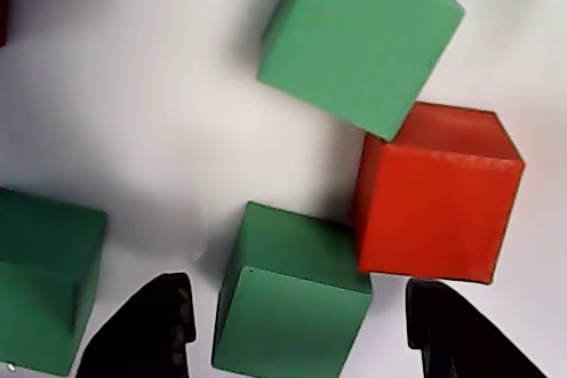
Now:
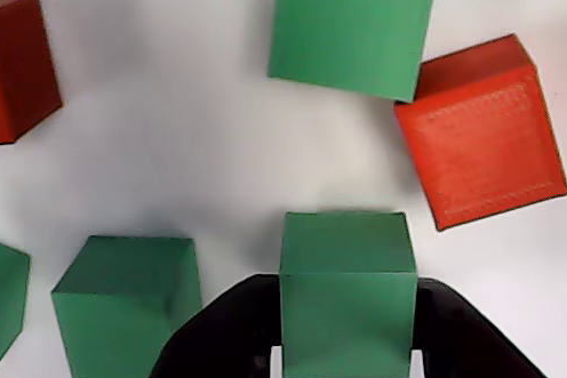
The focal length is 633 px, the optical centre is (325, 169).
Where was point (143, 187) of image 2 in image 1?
[70, 154]
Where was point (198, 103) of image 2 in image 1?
[154, 79]
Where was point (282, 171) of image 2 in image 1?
[223, 171]
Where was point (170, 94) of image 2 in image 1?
[127, 62]
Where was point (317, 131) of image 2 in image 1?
[271, 139]
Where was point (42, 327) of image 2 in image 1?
out of view
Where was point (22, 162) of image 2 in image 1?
out of view
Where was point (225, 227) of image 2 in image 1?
[147, 214]
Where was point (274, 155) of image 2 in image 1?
[219, 153]
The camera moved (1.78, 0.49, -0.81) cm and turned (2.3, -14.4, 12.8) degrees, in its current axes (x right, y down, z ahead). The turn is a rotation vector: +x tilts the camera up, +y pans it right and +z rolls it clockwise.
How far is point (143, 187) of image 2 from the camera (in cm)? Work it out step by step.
Same point in image 1: (70, 154)
Lens distortion: too large to triangulate
Depth: about 11.6 cm
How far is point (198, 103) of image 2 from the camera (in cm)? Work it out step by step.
Same point in image 1: (154, 79)
Lens distortion: too large to triangulate
Depth: about 10.9 cm
